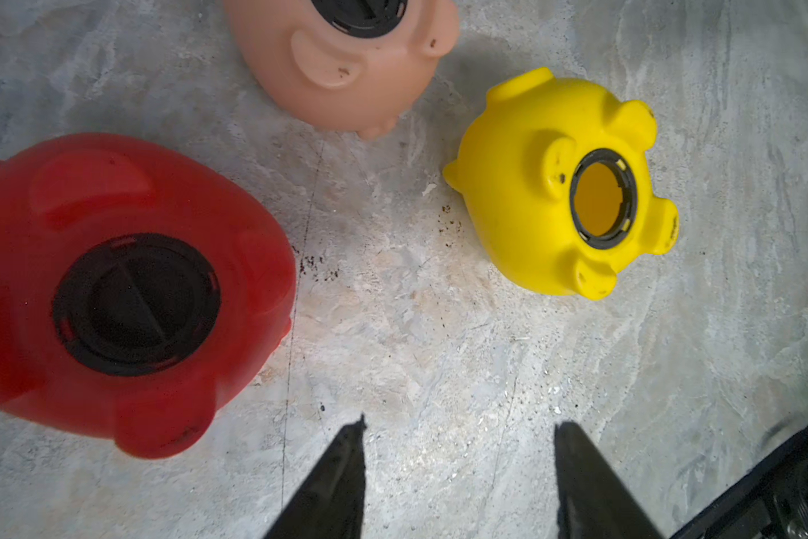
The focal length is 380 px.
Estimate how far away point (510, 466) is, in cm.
25.3
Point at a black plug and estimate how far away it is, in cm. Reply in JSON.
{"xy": [138, 302], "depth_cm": 13.0}
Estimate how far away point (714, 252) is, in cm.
32.7
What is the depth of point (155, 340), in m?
0.132
